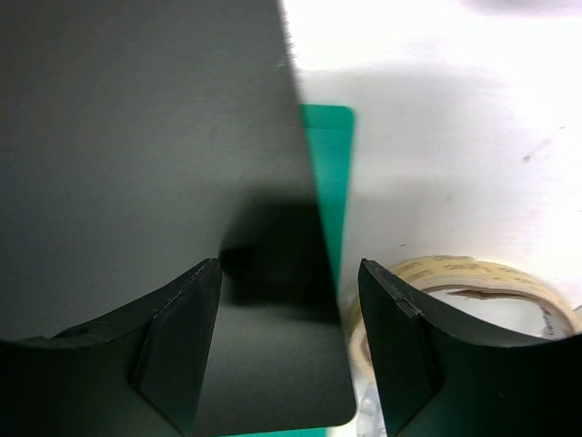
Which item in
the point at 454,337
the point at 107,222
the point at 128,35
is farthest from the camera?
the point at 107,222

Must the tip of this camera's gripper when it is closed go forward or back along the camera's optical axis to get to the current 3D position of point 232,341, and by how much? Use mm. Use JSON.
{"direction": "forward", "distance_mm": 30}

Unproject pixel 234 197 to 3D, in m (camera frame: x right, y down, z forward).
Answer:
(-0.024, -0.009, 0.157)

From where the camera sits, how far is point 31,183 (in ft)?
0.511

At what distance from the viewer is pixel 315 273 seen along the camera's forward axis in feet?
0.548

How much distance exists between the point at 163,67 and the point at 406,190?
11.3cm

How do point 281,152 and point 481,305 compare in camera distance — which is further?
point 481,305

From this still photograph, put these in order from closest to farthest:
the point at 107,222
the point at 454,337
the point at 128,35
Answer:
the point at 454,337 → the point at 128,35 → the point at 107,222

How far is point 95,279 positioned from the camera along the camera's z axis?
169 millimetres

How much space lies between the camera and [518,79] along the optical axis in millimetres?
141

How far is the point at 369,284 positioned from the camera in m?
0.128

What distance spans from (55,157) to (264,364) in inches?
5.41

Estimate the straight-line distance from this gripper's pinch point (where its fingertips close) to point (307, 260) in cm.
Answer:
1.9

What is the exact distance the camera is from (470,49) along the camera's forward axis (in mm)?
138

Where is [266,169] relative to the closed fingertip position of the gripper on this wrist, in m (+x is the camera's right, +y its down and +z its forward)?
(-0.009, -0.041, 0.005)

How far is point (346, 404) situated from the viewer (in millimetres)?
188

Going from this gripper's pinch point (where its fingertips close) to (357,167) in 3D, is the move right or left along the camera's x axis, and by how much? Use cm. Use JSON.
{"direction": "right", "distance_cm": 3.0}

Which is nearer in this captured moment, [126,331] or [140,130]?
[126,331]

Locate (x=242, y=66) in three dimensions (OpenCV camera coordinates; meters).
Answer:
(-0.018, -0.060, 0.142)

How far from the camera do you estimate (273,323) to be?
0.176 m

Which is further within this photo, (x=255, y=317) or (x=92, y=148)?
(x=255, y=317)

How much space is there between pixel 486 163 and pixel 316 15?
0.304 feet

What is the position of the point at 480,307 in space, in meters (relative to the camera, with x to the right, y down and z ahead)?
(0.094, 0.044, 0.173)

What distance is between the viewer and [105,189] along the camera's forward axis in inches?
6.18

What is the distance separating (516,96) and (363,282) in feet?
0.320

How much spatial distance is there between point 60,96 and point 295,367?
164 mm

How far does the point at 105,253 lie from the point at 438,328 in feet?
0.482
